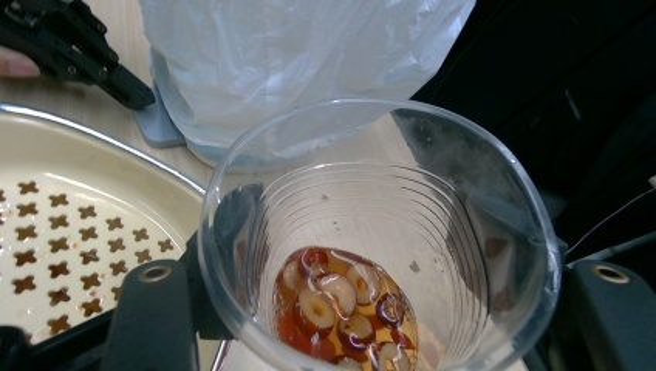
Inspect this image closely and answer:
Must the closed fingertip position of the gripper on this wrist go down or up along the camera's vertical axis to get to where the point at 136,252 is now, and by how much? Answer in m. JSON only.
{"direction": "down", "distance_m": 0.025}

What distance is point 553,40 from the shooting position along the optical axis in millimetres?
1250

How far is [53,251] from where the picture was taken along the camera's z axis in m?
0.14

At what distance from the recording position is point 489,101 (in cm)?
150.0

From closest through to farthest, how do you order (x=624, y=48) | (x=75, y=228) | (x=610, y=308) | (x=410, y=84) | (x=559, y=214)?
1. (x=610, y=308)
2. (x=75, y=228)
3. (x=410, y=84)
4. (x=624, y=48)
5. (x=559, y=214)

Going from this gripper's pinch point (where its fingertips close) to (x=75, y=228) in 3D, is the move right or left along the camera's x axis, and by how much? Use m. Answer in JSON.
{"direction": "left", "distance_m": 0.122}

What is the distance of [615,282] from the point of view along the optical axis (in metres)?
0.06

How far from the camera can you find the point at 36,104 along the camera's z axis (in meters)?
0.28

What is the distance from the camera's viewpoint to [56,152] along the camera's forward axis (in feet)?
0.49

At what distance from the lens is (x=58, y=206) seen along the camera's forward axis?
0.15m

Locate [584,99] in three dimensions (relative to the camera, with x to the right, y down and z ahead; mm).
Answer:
(1017, -339, 1323)

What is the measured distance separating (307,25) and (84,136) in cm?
13.6

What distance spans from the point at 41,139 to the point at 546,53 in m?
1.57

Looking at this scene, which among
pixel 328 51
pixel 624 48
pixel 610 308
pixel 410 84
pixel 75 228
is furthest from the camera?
pixel 624 48

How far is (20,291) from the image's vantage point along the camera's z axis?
0.13 meters

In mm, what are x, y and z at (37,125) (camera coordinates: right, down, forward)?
(-124, -25, 143)

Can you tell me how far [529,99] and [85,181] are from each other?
1615 millimetres

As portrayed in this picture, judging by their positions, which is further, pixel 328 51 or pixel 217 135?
pixel 217 135

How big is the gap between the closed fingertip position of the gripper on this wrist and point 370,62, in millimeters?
161

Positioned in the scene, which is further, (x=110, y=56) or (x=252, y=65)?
(x=110, y=56)

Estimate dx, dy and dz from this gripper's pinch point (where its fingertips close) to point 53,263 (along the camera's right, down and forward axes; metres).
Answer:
(-0.122, 0.026, 0.025)

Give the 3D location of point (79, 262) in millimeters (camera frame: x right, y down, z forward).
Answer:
(-106, 33, 143)

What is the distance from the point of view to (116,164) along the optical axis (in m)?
0.16

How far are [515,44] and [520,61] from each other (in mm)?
71

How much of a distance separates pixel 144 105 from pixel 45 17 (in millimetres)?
91

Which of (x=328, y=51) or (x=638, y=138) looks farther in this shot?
(x=638, y=138)

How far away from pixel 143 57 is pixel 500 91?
1.47 metres
